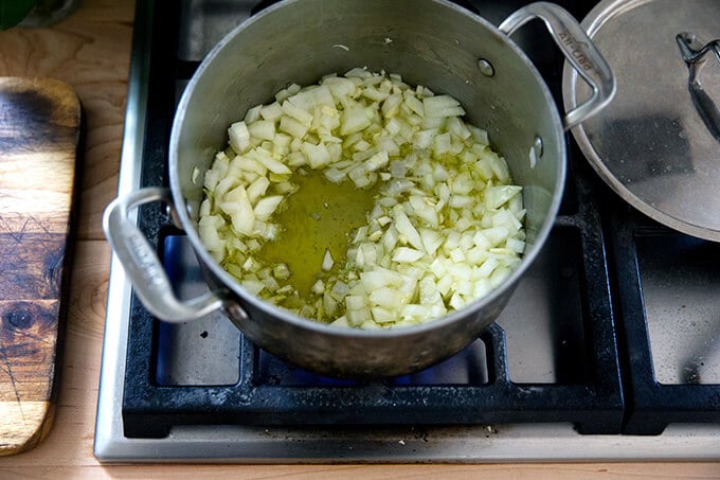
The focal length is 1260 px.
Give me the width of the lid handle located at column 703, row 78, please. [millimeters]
roughly 24 mm
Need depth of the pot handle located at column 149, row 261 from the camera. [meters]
I'd say 0.731 m.
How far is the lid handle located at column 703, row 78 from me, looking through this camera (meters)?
0.915 m or so.
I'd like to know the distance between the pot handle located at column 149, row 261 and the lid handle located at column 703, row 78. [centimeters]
Somewhere around 43.4 cm.
